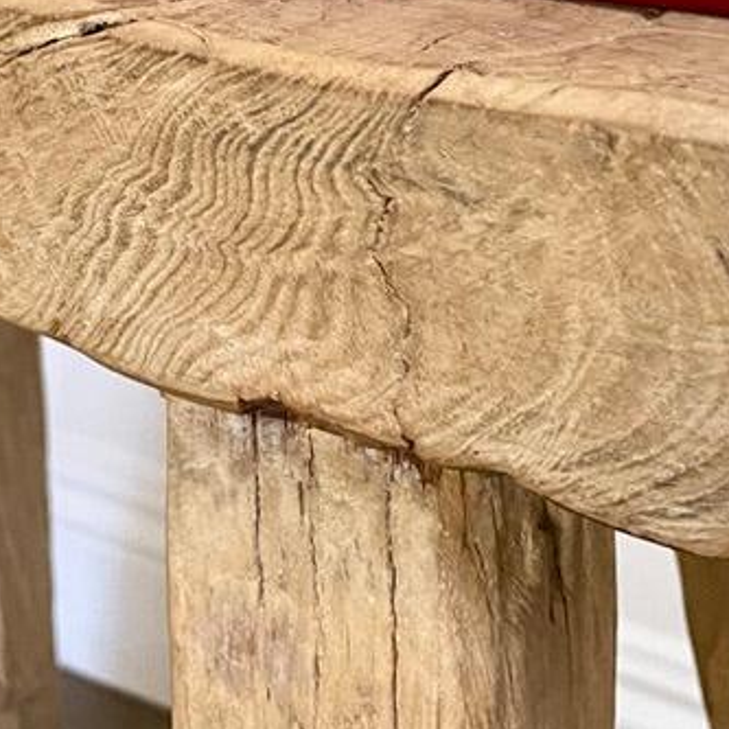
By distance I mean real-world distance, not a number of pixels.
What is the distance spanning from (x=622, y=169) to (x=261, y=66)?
3.4 inches

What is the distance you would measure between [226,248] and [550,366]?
0.08m

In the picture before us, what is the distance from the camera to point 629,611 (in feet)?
3.42

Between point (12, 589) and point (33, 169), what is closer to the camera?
point (33, 169)

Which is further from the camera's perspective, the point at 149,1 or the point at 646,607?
the point at 646,607

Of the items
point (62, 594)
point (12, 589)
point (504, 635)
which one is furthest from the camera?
point (62, 594)

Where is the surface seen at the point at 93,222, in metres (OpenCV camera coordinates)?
(-0.06, -0.03, 0.42)

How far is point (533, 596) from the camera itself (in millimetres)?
433

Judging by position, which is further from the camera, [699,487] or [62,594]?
[62,594]

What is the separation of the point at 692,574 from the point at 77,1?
349 millimetres

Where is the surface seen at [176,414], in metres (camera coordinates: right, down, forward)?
(-0.05, 0.01, 0.44)

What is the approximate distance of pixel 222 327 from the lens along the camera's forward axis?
41 cm

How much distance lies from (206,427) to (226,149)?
7cm

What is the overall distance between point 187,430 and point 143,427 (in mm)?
768

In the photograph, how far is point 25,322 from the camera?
44cm

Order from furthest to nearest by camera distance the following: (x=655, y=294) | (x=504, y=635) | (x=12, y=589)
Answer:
(x=12, y=589) → (x=504, y=635) → (x=655, y=294)

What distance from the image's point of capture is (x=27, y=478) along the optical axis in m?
0.90

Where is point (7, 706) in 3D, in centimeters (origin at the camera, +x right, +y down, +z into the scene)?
(-18, 17, 91)

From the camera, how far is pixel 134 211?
417mm

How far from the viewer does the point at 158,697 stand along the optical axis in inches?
49.7

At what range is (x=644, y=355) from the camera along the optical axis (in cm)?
36

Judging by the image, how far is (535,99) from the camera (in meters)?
0.37

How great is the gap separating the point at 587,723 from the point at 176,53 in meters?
0.19
